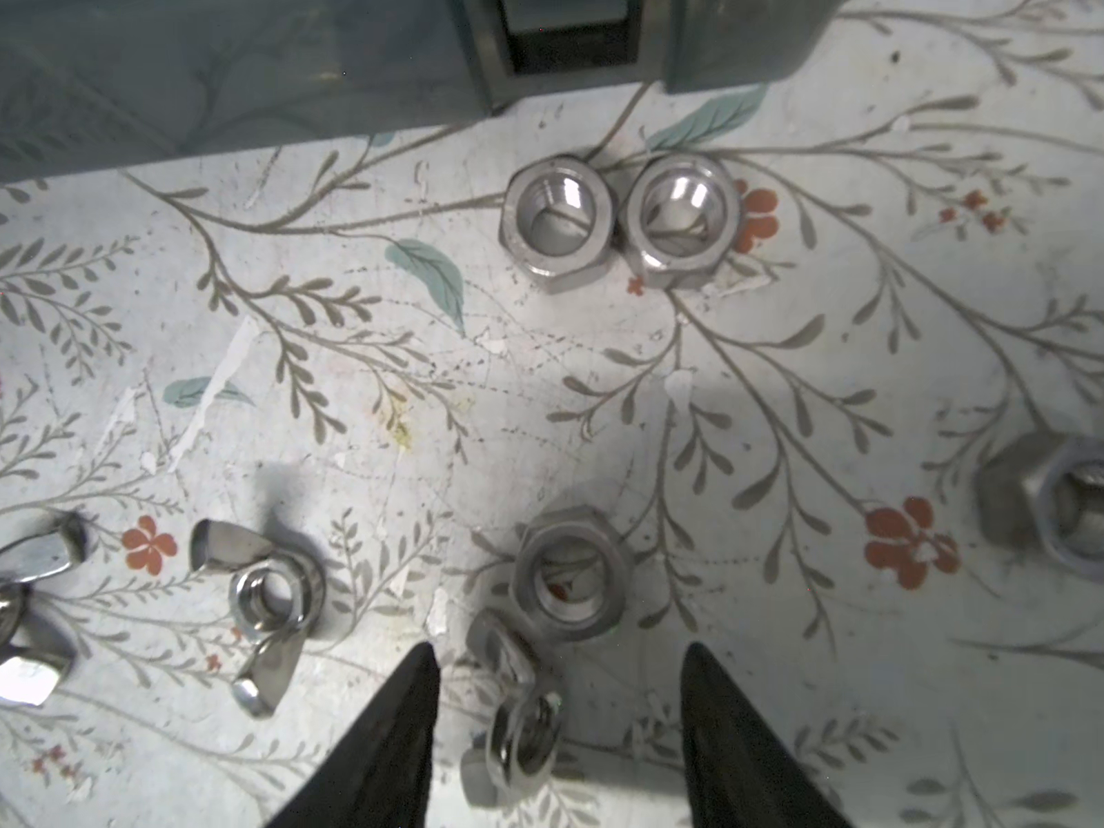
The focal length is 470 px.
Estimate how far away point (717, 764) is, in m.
0.08
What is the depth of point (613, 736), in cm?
10.5
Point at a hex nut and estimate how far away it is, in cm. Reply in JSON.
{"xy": [1069, 495], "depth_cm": 9.5}
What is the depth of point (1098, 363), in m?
0.10
